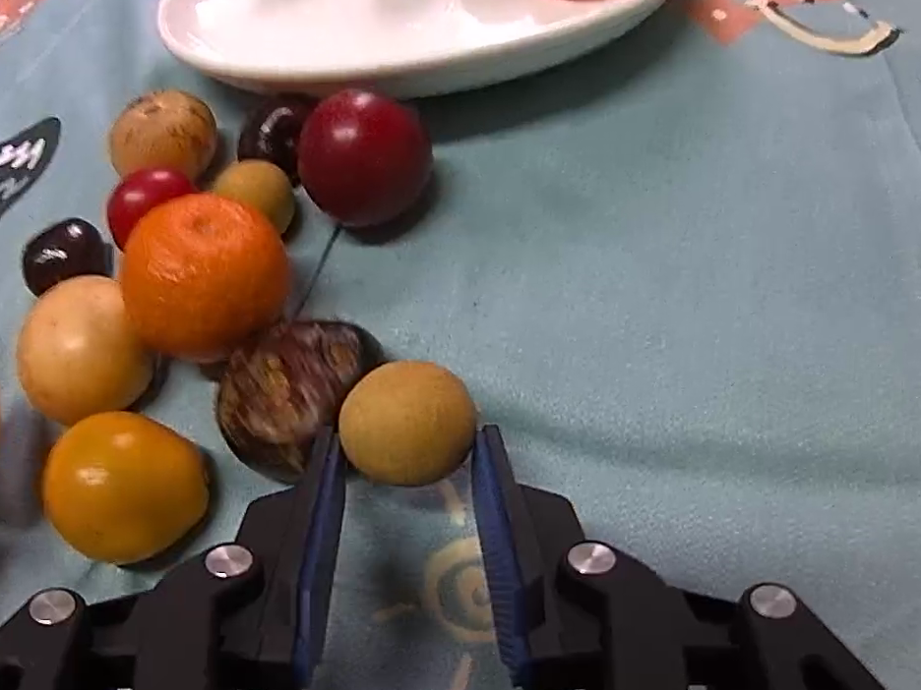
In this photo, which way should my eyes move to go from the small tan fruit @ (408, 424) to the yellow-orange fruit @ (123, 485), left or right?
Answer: left
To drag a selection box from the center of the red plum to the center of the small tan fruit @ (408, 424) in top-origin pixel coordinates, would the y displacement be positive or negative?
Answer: positive
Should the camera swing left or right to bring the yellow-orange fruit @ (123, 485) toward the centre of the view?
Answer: left
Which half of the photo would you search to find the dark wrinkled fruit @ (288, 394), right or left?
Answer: left
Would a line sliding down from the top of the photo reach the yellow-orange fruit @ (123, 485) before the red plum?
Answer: no
